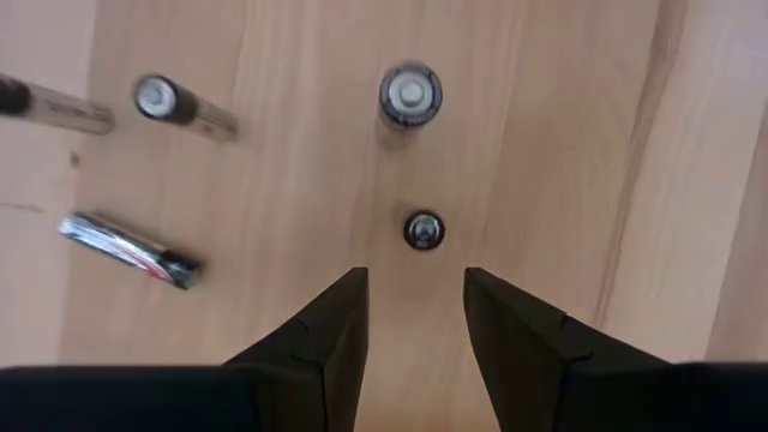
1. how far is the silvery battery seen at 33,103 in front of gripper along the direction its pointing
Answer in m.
0.010 m
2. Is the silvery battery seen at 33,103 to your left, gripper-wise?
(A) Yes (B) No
(A) Yes
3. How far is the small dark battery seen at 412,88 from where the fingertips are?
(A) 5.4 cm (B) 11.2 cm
(A) 5.4 cm
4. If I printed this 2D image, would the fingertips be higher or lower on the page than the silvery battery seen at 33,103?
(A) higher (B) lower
(B) lower
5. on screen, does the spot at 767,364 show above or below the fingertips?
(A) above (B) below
(B) below
